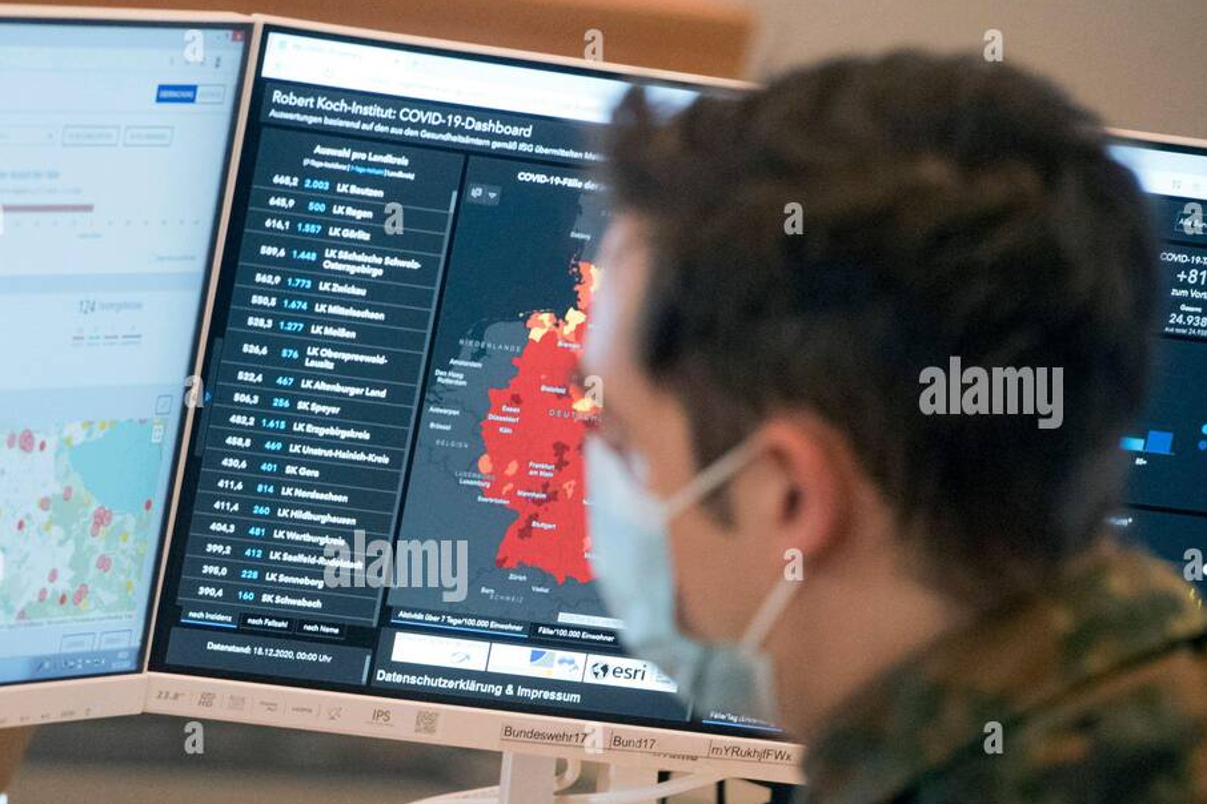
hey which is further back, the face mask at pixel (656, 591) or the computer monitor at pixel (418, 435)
The computer monitor
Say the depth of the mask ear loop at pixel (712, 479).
122 cm
